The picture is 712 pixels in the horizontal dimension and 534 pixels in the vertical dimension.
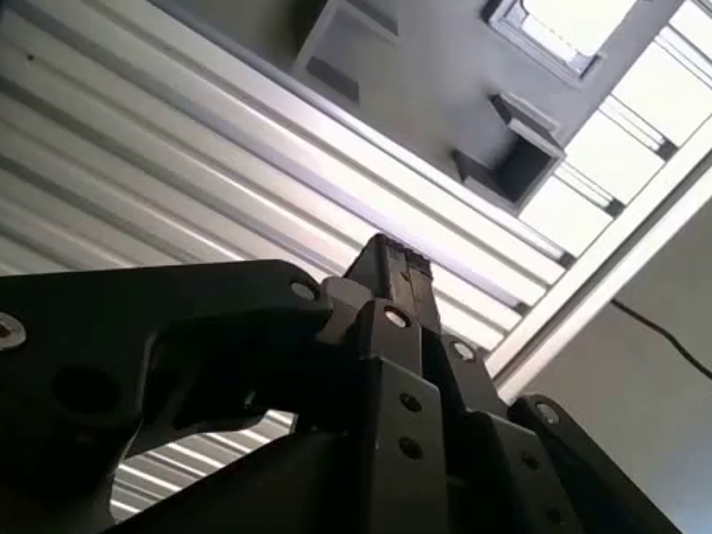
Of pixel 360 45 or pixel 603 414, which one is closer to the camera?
pixel 360 45

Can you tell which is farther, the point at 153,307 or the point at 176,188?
the point at 176,188

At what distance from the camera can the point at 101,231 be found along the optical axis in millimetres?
354

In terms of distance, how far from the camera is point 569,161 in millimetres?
333

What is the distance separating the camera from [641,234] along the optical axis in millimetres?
355

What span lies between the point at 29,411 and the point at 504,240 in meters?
0.316

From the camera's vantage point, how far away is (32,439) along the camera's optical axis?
6.5cm

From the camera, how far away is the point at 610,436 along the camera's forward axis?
61.10 inches

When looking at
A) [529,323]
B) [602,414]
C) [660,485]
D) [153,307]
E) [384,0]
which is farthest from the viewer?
[660,485]

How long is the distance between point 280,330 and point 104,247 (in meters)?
0.287

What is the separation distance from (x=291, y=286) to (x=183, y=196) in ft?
0.815

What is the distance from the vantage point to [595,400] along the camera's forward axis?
1491 millimetres

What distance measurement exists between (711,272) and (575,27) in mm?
1231

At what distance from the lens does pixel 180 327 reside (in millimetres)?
89

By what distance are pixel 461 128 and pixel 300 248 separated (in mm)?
112

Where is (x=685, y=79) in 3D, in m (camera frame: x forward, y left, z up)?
(0.312, -0.166, 0.094)

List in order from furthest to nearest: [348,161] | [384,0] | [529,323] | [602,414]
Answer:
[602,414] → [529,323] → [348,161] → [384,0]

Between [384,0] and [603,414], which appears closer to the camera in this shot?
[384,0]

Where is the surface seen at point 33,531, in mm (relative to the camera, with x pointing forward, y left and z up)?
(64, 34, -28)

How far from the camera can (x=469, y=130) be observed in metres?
0.319

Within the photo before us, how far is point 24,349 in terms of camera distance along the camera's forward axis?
71 millimetres

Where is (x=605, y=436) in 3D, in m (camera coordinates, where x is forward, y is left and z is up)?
(1.552, -0.635, -0.432)

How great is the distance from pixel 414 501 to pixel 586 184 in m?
0.303
